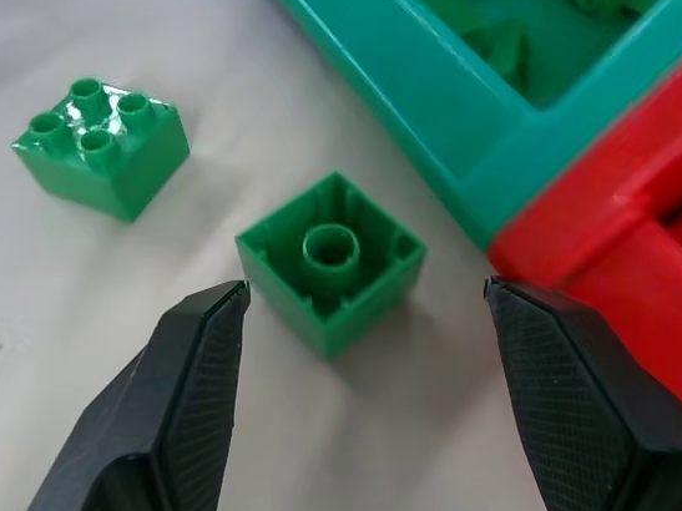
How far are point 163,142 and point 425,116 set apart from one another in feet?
0.26

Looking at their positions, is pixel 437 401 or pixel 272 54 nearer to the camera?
pixel 437 401

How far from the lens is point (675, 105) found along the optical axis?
8.3 cm

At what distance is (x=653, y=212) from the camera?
0.312 ft

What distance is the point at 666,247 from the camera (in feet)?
0.28

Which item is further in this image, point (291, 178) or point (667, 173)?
point (291, 178)

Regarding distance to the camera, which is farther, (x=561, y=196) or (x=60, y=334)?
(x=60, y=334)

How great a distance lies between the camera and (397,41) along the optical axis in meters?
0.12

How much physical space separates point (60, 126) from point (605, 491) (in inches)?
5.76

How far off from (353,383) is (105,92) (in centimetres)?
10.9

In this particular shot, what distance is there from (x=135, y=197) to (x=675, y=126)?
0.13 metres

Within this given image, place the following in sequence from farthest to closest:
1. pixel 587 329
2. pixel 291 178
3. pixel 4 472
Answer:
pixel 291 178
pixel 4 472
pixel 587 329

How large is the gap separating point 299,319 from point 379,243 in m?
0.03

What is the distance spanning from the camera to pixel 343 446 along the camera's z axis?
11.0cm

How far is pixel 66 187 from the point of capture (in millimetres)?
145

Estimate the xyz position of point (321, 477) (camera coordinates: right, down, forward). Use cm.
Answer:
(-0.4, 4.9, 10.7)

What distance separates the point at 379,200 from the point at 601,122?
66mm

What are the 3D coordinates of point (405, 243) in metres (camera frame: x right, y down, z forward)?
(0.015, -0.003, 0.115)

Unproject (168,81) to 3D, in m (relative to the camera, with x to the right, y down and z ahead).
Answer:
(-0.063, -0.064, 0.181)

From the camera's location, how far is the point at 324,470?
10.8cm

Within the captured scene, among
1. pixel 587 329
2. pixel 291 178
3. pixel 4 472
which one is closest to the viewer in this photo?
pixel 587 329

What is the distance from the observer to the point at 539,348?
3.16 inches

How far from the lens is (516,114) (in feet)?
0.33
